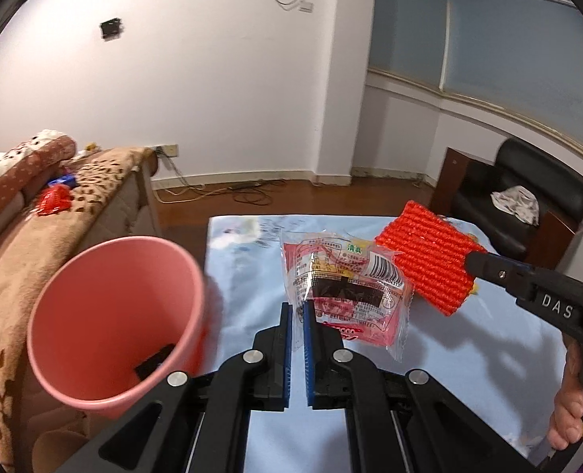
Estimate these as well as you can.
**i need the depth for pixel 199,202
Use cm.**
146 cm

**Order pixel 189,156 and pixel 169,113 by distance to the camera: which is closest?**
pixel 169,113

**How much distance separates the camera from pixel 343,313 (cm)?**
13 cm

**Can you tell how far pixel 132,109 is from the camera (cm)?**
122 cm

